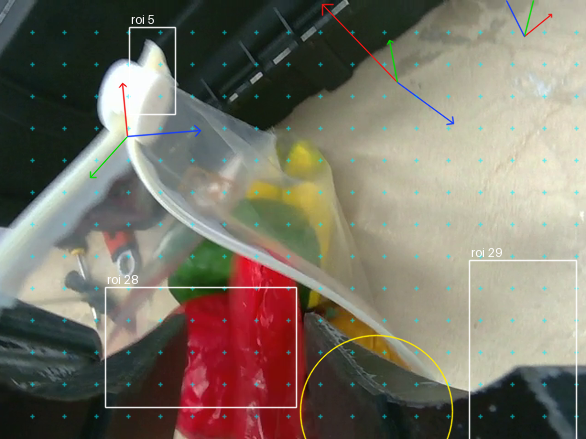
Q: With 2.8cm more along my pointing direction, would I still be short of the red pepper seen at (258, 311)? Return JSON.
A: {"result": false}
